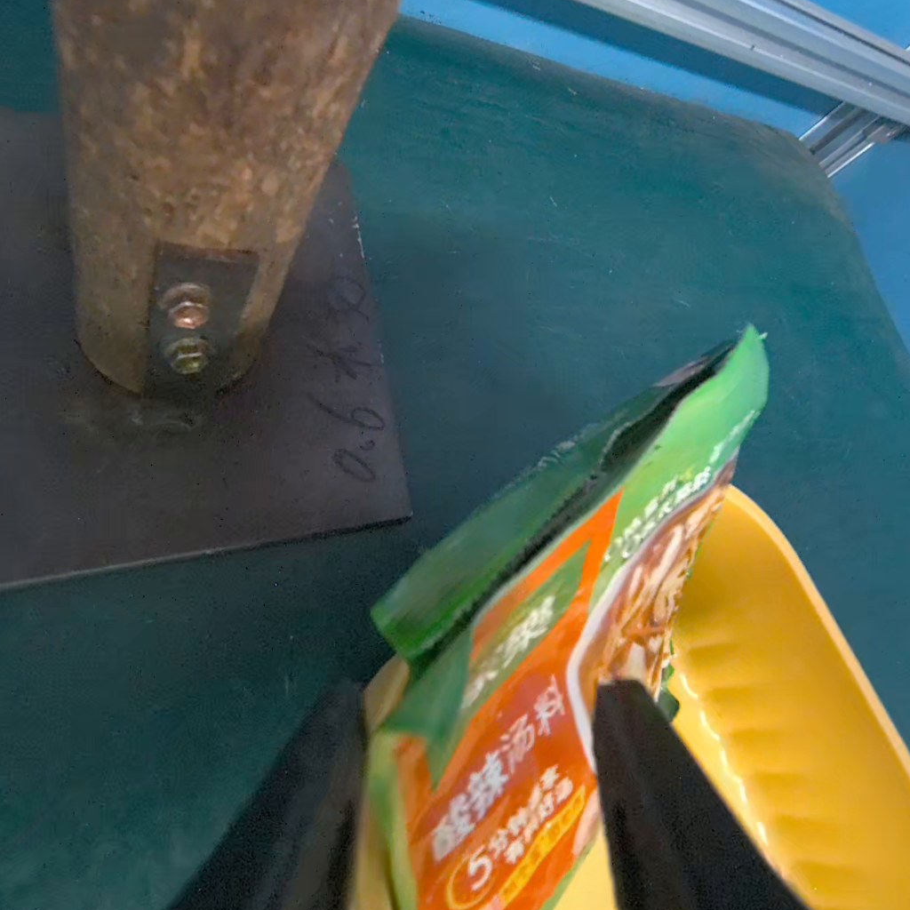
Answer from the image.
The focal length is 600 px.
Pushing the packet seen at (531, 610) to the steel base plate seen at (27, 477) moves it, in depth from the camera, farther
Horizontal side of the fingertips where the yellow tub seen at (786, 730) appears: right
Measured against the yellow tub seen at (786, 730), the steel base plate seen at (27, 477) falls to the left in the image.
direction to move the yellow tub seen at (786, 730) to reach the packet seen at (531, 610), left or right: left
